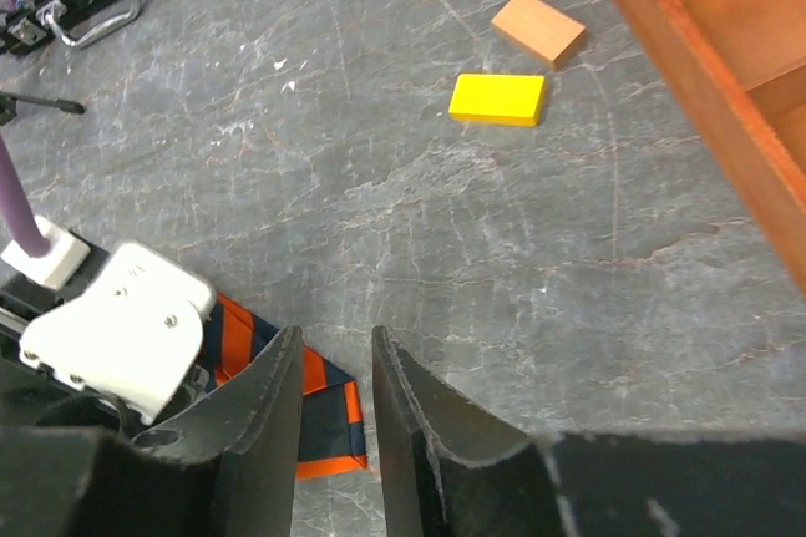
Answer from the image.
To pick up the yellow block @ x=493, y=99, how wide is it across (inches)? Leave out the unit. 1
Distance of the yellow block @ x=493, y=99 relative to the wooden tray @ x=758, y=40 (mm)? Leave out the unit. 126
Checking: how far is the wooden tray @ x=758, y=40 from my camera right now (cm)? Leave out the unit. 26
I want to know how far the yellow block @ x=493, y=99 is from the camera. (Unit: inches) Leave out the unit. 12
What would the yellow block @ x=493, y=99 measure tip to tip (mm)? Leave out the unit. 51
